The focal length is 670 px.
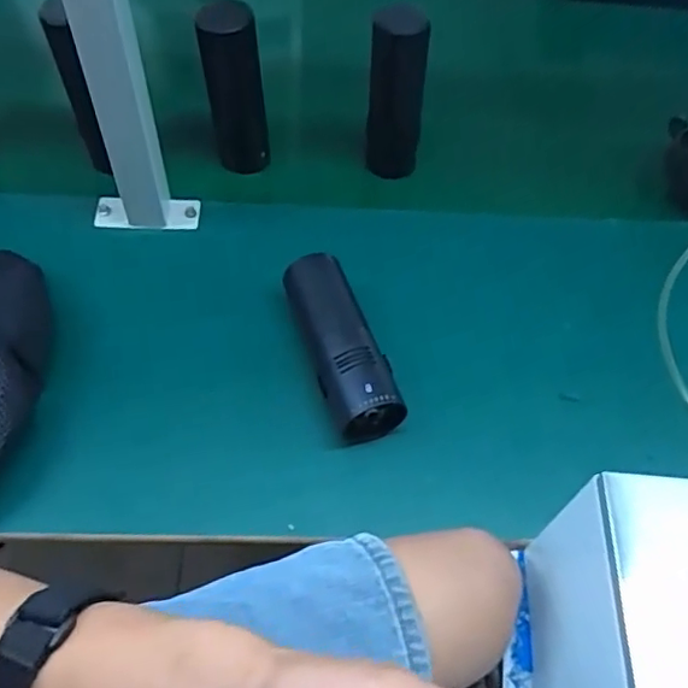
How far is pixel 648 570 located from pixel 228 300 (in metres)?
0.428

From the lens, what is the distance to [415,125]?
68.2cm

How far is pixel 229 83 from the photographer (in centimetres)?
65.6

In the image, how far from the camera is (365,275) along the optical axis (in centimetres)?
61.1

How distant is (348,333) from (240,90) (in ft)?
0.935

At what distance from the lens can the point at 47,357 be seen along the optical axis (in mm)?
520

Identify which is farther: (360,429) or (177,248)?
(177,248)

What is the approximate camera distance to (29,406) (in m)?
0.535

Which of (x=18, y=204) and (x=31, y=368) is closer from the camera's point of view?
(x=31, y=368)

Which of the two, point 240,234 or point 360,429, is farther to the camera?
point 240,234

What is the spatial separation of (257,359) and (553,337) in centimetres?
27.5

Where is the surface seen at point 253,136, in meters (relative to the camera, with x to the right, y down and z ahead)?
(-0.094, -0.215, 0.700)

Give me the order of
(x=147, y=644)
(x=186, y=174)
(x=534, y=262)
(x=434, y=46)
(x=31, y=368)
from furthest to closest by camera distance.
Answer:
(x=434, y=46) → (x=186, y=174) → (x=534, y=262) → (x=31, y=368) → (x=147, y=644)

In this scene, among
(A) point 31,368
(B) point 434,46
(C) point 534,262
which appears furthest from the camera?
(B) point 434,46

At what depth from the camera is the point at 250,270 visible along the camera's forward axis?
65.2 cm

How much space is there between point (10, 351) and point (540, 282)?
46.1 cm

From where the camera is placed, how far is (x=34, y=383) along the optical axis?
52.8 centimetres

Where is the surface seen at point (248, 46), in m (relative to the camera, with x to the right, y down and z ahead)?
(-0.086, -0.269, 0.611)

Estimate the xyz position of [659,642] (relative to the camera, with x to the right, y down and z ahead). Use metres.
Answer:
(0.182, 0.172, 0.384)

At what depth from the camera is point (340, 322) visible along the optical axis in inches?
21.50

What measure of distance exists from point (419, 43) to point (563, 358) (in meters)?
0.319

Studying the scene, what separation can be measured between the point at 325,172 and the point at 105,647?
57.3 centimetres

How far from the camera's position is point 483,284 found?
0.624m
